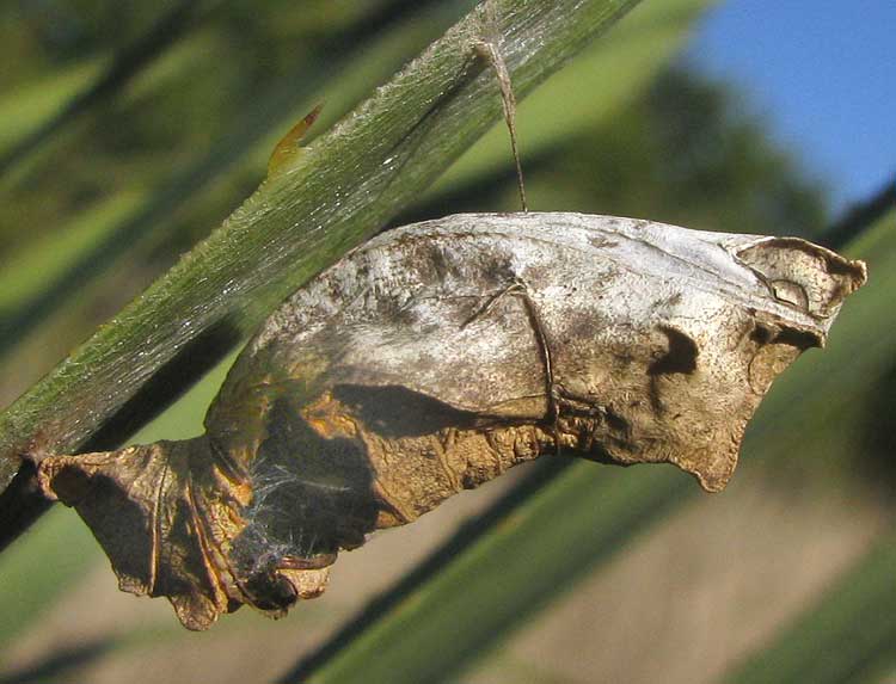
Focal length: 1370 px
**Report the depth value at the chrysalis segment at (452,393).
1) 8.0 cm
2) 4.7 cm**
2

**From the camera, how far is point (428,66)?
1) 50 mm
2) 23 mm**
1

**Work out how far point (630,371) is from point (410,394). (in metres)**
0.008 m

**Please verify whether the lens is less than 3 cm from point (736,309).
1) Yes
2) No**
2

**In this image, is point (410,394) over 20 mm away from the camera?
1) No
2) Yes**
2

